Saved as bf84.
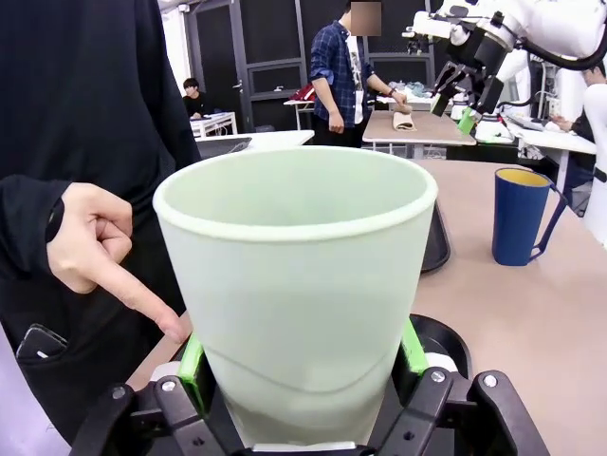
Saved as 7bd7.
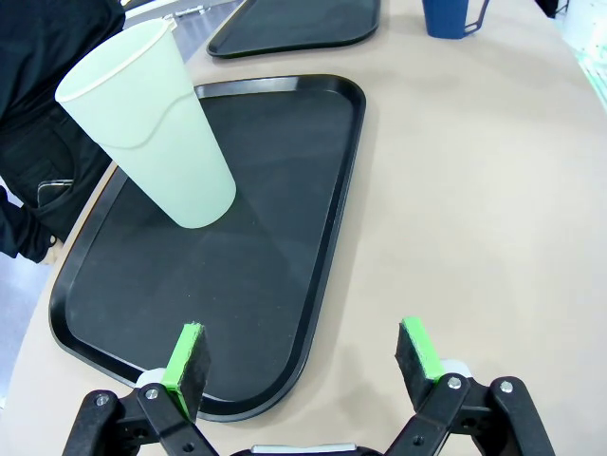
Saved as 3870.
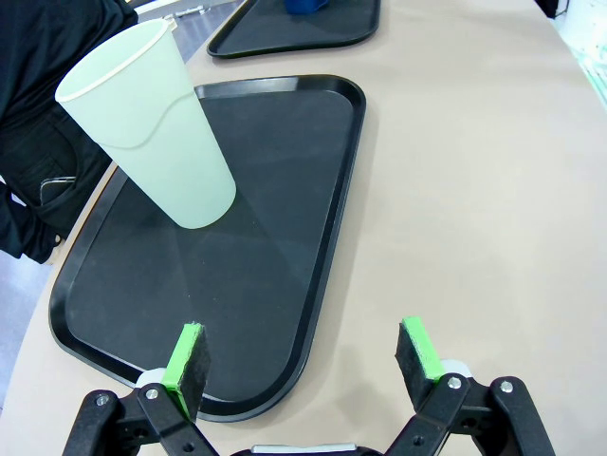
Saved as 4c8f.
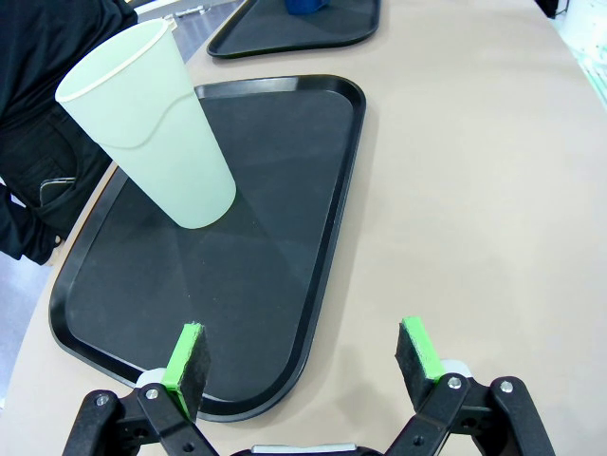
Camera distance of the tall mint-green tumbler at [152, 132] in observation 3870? 19.3 centimetres from the camera.
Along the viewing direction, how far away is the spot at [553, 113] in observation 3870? It's 27.6 centimetres away.
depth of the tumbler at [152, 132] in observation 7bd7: It's 19.3 centimetres away.
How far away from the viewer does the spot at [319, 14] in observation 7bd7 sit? About 47.6 centimetres from the camera.
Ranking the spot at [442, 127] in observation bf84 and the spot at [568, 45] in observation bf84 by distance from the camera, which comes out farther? The spot at [442, 127] in observation bf84 is more distant.
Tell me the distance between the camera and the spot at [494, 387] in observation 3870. The spot at [494, 387] in observation 3870 sits about 8.5 centimetres away.
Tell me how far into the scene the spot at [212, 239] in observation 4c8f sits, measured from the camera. Close to 27.2 centimetres.
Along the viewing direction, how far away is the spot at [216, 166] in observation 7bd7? It's 25.7 centimetres away.
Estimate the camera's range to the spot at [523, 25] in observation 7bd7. It's roughly 38.2 centimetres from the lens.
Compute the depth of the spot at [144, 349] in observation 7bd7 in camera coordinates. Roughly 23.1 centimetres from the viewpoint.
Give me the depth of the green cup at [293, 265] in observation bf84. Looks like 6.8 centimetres.
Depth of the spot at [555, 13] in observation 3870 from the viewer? 133.4 centimetres or so.
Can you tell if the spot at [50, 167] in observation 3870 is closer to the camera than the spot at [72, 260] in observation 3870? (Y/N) N
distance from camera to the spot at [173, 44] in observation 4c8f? It's 18.0 centimetres away.
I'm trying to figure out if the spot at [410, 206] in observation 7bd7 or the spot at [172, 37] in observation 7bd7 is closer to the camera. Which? The spot at [172, 37] in observation 7bd7 is the nearer one.
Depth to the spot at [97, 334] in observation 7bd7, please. 24.6 centimetres, roughly.
